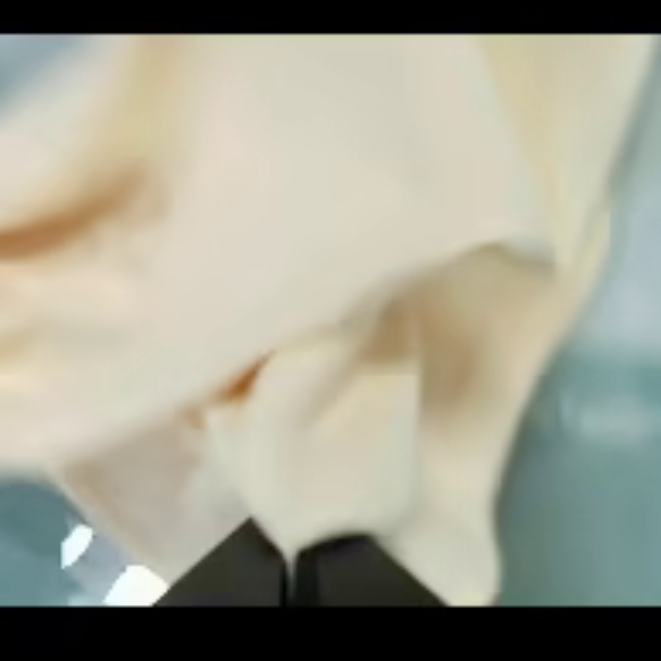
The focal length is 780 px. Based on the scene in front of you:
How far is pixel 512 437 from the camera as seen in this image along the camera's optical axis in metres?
0.267

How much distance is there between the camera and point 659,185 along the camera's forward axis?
0.760 feet

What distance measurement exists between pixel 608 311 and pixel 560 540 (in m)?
0.081

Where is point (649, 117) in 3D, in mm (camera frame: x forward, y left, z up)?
(229, -89, 60)

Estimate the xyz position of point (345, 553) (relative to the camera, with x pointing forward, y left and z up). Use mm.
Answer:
(152, -3, -44)

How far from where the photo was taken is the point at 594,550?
0.263 meters

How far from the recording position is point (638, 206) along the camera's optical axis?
235 millimetres

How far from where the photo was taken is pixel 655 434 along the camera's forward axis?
246mm

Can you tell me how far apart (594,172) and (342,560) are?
0.146 metres

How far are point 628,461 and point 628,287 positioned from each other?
5.6 centimetres

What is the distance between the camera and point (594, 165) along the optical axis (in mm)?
236

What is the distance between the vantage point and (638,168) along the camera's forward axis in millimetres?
233

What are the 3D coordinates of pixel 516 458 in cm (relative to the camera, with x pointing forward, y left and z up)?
(26.9, -6.3, -4.4)

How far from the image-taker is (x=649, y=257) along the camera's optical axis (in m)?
0.237

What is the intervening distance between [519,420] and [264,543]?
0.133 meters

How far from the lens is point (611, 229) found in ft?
0.785

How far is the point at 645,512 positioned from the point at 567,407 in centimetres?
4.1

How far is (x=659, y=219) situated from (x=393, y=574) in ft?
0.476
